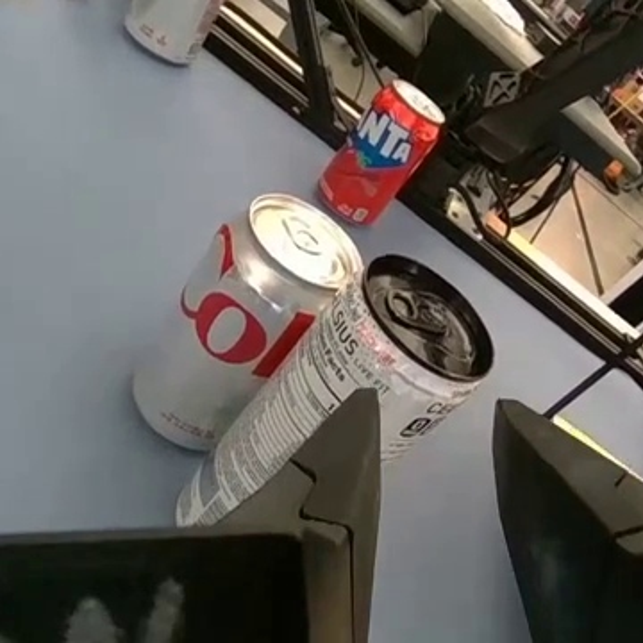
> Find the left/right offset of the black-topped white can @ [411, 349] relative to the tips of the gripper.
0.005 meters left
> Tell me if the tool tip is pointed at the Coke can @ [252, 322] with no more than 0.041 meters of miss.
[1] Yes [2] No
2
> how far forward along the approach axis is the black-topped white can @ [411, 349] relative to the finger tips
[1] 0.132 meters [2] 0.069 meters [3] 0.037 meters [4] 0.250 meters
2
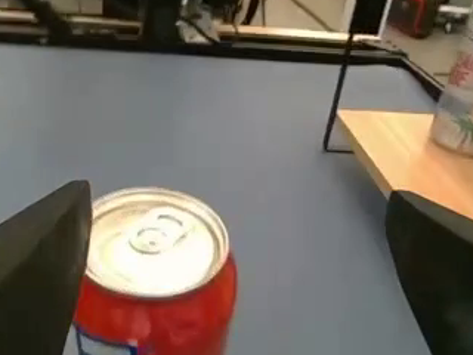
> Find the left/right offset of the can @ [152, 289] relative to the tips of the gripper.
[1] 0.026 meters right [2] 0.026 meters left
2
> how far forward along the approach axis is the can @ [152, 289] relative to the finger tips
0.024 meters
